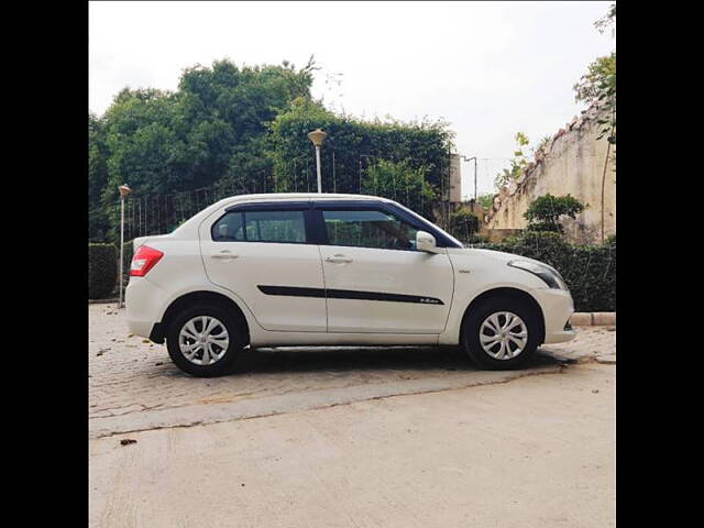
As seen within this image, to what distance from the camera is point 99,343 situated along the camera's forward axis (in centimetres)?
890

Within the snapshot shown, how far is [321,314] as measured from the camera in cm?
608

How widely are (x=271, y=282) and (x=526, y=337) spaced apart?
243 centimetres

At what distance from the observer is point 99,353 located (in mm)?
7883

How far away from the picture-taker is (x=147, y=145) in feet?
82.0

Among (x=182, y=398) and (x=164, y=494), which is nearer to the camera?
(x=164, y=494)

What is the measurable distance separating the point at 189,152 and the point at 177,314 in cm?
1956

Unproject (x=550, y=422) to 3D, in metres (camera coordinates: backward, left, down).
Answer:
(-4.32, -1.32, 1.06)

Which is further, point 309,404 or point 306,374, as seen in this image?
point 306,374

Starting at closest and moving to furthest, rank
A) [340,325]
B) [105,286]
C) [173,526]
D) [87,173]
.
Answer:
[87,173] < [173,526] < [340,325] < [105,286]

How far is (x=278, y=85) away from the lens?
28375 millimetres

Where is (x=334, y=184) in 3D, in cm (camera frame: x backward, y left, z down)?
(-1529, 40, -187)

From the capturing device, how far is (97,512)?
2.89m

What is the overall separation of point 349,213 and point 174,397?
237 cm

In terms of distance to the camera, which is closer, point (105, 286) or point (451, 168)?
point (451, 168)

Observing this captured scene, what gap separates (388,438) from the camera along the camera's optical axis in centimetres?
402

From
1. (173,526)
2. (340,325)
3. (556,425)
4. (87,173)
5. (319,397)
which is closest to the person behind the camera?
(87,173)

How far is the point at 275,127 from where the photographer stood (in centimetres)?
1588

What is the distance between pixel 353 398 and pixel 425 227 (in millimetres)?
1995

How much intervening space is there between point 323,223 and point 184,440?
2768 millimetres

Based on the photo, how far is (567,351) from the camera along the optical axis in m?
7.18

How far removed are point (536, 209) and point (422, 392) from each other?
944 centimetres

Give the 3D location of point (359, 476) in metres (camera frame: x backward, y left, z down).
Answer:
(-3.33, -0.04, 1.09)
